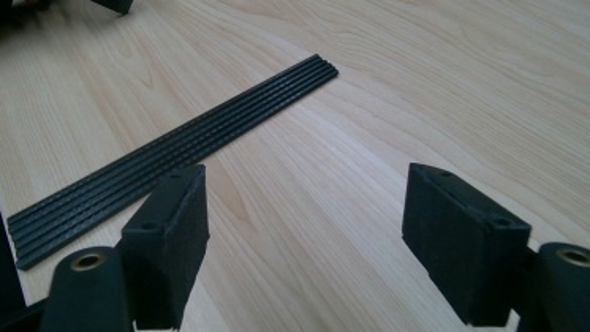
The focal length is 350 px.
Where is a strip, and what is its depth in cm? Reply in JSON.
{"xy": [45, 226], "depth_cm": 20.5}
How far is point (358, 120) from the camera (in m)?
0.234
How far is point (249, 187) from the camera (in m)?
0.212
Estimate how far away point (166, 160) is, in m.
0.225
